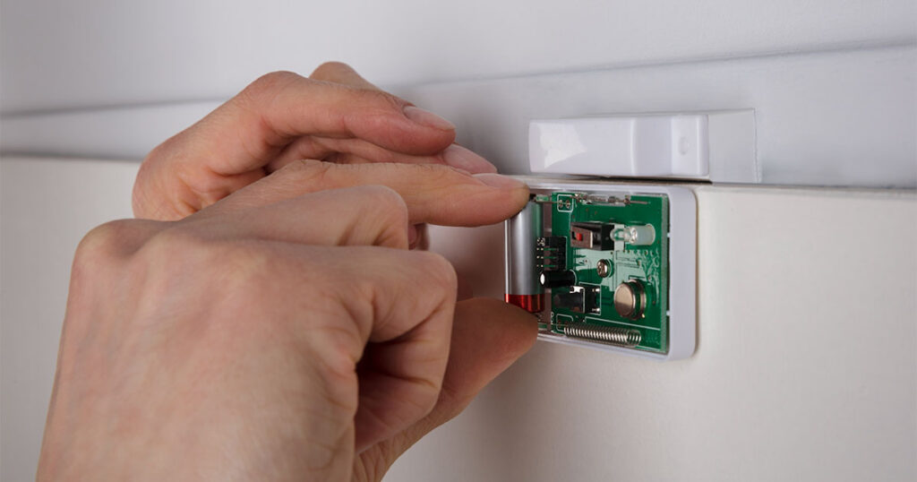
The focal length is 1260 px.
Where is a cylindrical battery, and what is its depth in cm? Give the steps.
Pixel: (524, 259)
Opposite edges: (524, 308), (526, 205)
Size in pixels = √((526 - 524)² + (308 - 205)²) = 103 px
Physical size ≈ 2.8 cm
Distance from the camera = focal length × physical size / size in pixels = 1260 × 2.8 / 103 = 34.3 cm
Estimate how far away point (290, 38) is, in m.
0.46
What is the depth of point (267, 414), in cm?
27.2
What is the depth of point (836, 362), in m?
0.29
